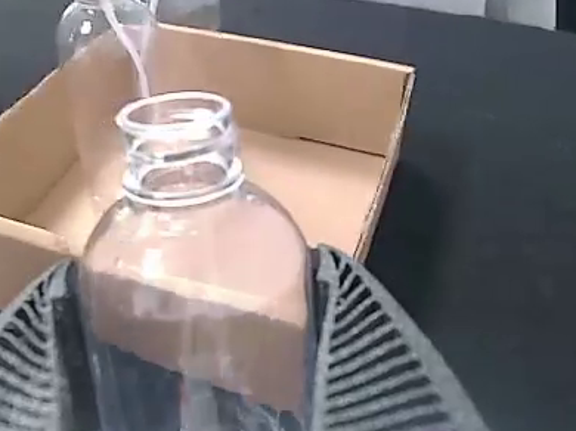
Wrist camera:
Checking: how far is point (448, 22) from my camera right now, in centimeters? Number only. 40.2
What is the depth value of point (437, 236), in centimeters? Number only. 28.6
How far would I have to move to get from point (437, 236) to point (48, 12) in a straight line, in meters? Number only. 0.295
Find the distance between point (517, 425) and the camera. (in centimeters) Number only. 23.1
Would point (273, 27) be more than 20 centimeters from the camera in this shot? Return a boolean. True
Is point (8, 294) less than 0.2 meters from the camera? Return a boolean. False
